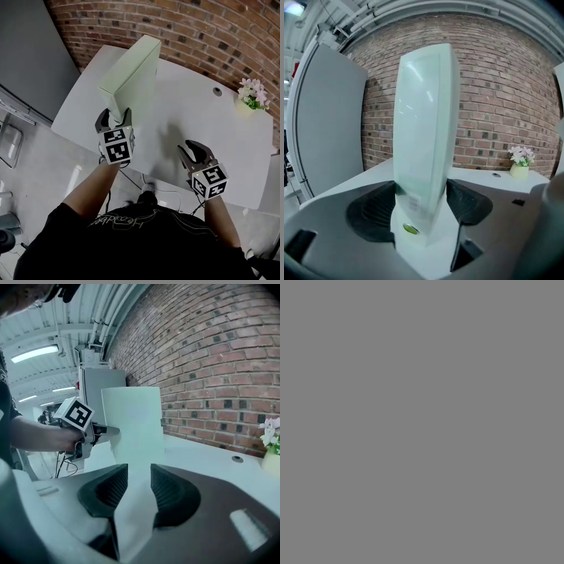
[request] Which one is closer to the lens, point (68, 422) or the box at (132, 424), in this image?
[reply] point (68, 422)
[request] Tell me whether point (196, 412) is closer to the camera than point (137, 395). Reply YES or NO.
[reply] NO
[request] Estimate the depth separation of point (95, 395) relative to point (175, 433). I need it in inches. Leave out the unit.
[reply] 7.8
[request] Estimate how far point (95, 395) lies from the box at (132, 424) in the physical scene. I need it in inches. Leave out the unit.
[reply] 29.4
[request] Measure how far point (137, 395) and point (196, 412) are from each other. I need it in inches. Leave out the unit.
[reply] 15.1
